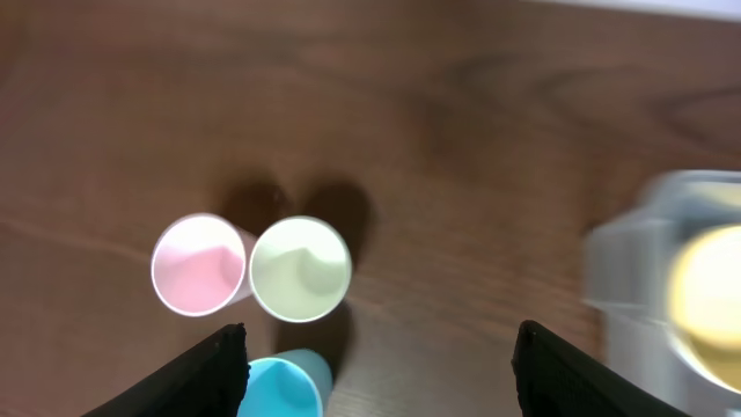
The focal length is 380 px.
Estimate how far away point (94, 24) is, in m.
0.437
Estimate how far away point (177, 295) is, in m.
0.293
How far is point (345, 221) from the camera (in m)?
0.369
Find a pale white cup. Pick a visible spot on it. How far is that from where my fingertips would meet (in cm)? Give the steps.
Where the fingertips would meet: pixel (369, 342), depth ≈ 9.5 cm
Pale white cup: pixel (299, 261), depth ≈ 32.3 cm
Forward = object depth - fingertip depth = 32.3 - 9.5 = 22.8 cm
Right of the fingertips ≈ -6.2 cm
Down from the fingertips ≈ 1.1 cm
Total distance = sqrt(forward^2 + right^2 + down^2) = sqrt(22.8^2 + (-6.2)^2 + 1.1^2) = 23.7 cm
